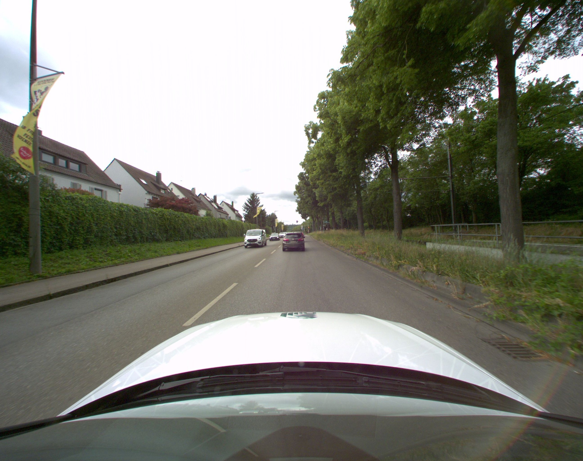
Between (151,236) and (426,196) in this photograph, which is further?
(426,196)

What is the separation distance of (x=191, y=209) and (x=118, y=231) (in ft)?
54.1

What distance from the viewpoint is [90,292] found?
21.2ft

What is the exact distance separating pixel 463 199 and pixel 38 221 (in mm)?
33805

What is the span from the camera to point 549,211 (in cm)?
1845

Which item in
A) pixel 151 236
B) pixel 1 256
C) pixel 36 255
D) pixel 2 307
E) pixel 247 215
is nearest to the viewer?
pixel 2 307

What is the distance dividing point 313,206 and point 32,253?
29102 millimetres

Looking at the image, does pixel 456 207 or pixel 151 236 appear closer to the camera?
pixel 151 236

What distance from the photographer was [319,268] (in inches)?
351

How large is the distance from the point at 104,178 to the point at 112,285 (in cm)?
2796

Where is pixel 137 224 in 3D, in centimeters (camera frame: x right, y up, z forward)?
(-1165, 35, 1612)

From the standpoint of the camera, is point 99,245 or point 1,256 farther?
point 99,245

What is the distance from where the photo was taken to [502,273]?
430 centimetres

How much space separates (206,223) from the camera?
27916 mm

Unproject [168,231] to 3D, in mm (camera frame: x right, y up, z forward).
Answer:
(-11633, -212, 19923)

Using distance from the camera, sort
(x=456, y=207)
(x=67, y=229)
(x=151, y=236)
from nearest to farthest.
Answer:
1. (x=67, y=229)
2. (x=151, y=236)
3. (x=456, y=207)

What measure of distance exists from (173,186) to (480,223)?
174 ft

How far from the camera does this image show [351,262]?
1055 centimetres

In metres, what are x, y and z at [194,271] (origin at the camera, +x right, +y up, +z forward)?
(-4.27, -1.77, 9.26)

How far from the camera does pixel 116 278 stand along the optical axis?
827cm

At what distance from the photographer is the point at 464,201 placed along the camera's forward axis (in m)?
27.4

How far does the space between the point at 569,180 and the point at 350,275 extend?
22.3m

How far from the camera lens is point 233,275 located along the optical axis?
7.78 m
